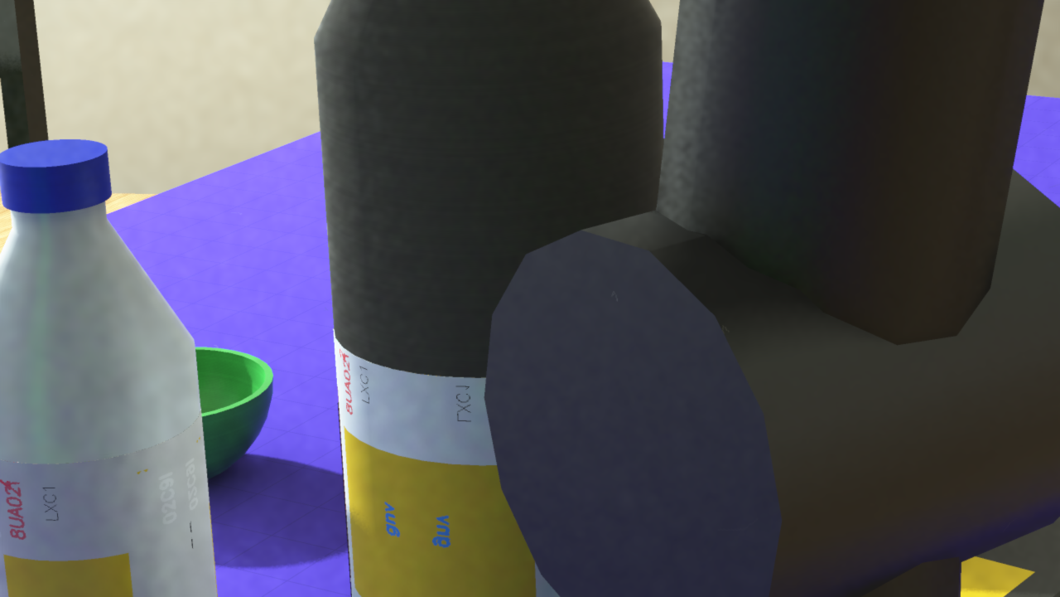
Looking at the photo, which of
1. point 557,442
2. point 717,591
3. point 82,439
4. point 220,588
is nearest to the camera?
point 717,591

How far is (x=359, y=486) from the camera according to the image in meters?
0.600

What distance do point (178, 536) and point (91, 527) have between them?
0.089 feet

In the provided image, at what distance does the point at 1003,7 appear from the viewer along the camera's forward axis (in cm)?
45.0

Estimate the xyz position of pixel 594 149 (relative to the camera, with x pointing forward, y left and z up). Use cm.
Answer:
(55.8, -1.5, 3.6)

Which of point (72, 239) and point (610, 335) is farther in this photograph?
point (72, 239)

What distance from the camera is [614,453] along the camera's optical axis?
1.618ft

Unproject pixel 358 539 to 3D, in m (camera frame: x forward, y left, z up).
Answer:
(0.608, 0.045, -0.063)

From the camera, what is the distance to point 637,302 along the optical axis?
1.558 ft

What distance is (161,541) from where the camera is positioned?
647 millimetres

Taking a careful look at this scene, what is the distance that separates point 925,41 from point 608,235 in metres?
0.078

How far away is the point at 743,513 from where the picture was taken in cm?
46.3

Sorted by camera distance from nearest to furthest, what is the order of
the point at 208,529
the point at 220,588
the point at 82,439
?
the point at 82,439 < the point at 208,529 < the point at 220,588

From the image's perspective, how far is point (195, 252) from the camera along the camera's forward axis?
1.212 m

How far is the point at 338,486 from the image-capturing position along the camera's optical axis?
906mm

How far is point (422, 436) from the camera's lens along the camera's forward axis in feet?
1.893

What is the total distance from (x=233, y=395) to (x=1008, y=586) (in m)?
0.361

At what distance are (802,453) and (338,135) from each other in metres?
0.167

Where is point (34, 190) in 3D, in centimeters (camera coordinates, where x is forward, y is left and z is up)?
(62.5, 13.4, 2.9)

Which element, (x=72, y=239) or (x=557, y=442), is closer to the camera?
(x=557, y=442)

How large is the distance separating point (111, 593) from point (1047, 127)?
2.888 feet
